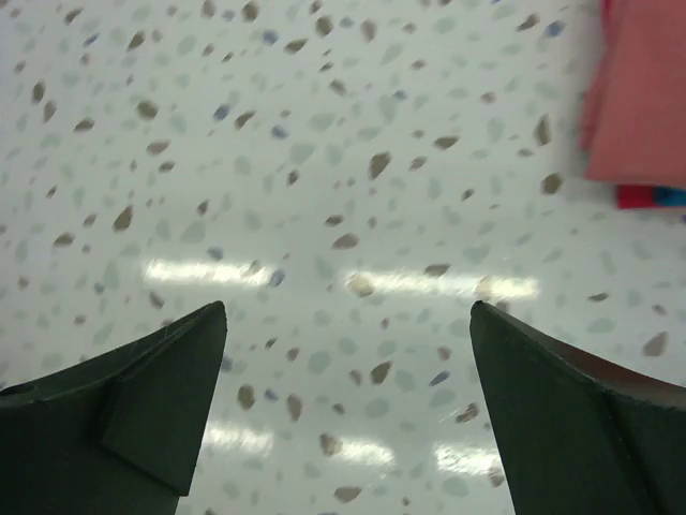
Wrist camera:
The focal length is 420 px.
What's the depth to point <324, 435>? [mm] Point <324, 435> sits about 332 millimeters away.
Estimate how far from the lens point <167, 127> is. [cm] Somewhere near 37.6 centimeters.
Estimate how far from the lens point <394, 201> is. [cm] Maybe 34.9 centimeters.
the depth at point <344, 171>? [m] Roughly 0.356 meters.
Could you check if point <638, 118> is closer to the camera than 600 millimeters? yes
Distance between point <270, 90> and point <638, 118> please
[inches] Just about 11.2 inches.
